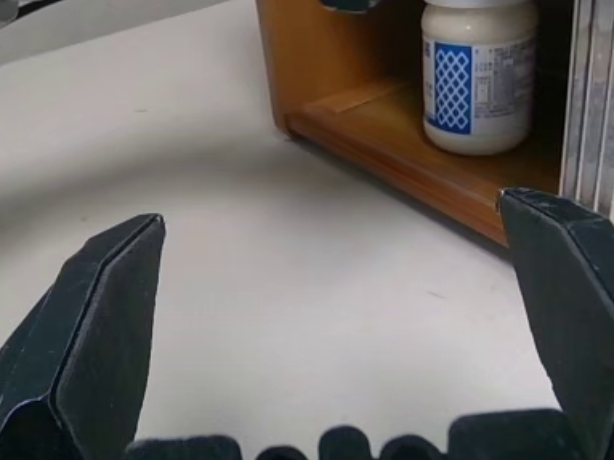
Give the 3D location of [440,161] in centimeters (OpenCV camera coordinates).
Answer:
(6.2, -3.3, 29.9)

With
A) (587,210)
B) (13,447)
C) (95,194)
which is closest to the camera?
(13,447)

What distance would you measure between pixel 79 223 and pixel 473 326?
0.19 meters

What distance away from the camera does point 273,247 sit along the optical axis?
286mm

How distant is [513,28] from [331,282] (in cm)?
13.3

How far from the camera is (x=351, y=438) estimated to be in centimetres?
6.7

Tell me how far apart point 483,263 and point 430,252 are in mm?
22

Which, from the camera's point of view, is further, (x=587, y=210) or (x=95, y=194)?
(x=95, y=194)

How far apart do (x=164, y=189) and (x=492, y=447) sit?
0.968 feet

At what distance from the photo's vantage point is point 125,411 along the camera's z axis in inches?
3.30

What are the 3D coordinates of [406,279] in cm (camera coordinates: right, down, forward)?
(4.0, 2.0, 26.4)

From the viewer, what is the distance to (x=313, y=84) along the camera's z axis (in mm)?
372

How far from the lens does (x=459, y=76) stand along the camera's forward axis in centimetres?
28.2

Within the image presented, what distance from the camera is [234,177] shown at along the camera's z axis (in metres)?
0.35

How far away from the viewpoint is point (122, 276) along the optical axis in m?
0.09

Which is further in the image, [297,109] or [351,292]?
[297,109]

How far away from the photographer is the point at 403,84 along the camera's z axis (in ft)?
1.31

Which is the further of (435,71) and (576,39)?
(435,71)

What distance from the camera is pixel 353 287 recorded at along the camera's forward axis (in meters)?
0.26

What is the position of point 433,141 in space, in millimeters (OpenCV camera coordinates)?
(62, -44, 314)

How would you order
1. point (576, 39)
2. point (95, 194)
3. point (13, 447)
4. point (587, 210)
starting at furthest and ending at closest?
1. point (95, 194)
2. point (576, 39)
3. point (587, 210)
4. point (13, 447)
